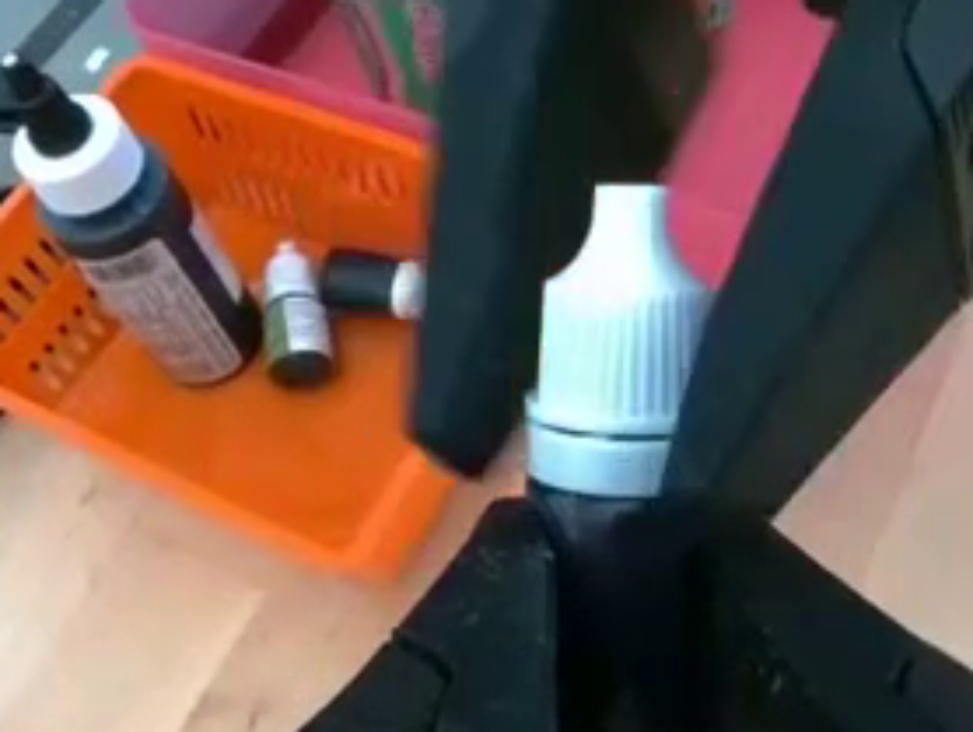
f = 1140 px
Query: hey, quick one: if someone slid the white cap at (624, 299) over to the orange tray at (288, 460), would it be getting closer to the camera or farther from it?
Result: farther
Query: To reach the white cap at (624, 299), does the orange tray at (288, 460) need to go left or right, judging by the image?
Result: right
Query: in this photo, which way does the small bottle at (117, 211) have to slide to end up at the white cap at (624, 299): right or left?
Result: right
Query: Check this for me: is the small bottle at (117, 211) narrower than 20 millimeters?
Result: nope
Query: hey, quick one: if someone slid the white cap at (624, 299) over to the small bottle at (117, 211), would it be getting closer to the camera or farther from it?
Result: farther
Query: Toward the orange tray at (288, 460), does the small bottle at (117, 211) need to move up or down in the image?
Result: down
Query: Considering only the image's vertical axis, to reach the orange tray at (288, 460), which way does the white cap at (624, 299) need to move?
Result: down
